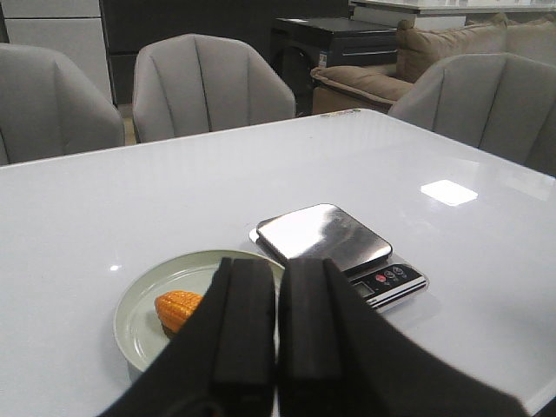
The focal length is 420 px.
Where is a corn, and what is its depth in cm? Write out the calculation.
Location: (175, 306)
Edge pixels: (161, 321), (186, 291)
Size in pixels = √((186 − 161)² + (321 − 291)²) = 39 px
Physical size ≈ 3.7 cm
Distance = focal length × physical size / size in pixels = 420 × 3.7 / 39 = 39.8 cm
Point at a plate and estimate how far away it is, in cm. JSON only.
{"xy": [142, 339], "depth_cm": 42.4}
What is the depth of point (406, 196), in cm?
74.6
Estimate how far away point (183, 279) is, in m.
0.508
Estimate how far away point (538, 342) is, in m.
0.459
